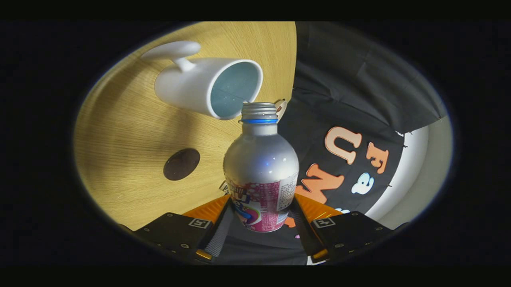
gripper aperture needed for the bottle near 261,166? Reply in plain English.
To grasp the bottle near 261,166, the gripper must open about 60 millimeters.
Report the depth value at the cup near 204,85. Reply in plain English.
The distance from the camera to the cup near 204,85 is 69 millimeters.
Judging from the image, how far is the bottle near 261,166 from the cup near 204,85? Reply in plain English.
The distance separating the bottle near 261,166 and the cup near 204,85 is roughly 74 millimeters.
